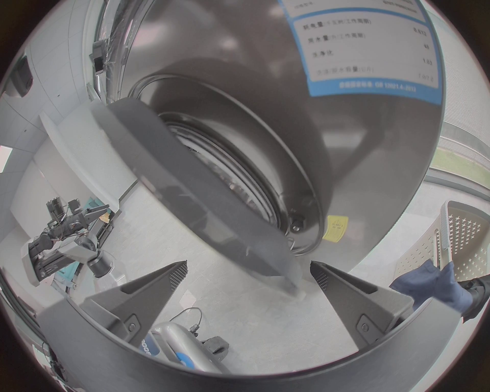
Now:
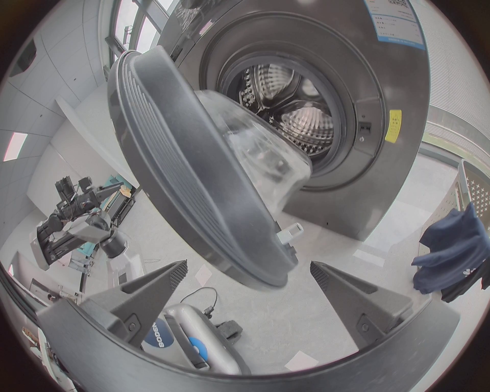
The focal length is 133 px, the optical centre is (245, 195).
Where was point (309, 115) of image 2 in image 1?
hidden
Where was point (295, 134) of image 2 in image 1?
hidden
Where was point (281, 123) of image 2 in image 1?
hidden
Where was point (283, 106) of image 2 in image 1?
hidden
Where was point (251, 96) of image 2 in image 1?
hidden
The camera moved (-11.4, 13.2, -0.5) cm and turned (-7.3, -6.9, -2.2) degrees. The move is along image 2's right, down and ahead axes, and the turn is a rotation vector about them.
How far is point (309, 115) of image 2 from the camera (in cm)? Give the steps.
Match in image 1: hidden, so can't triangulate
Depth by eye ≈ 46.6 cm
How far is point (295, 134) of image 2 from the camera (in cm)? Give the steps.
Match in image 1: hidden, so can't triangulate
Depth by eye ≈ 52.5 cm
